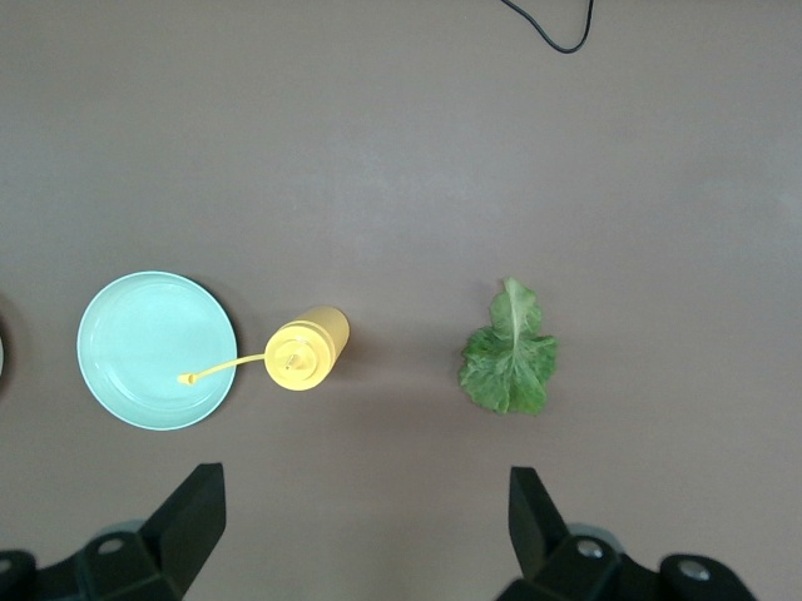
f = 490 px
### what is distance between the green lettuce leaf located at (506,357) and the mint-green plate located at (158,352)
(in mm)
437mm.

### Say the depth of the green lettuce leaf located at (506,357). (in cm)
59.1cm.

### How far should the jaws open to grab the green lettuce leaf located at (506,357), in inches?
4.3in.

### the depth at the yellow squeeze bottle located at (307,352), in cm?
43.8cm.

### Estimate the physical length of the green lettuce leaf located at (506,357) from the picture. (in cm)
15.8cm.

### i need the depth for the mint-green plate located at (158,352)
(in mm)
611mm.

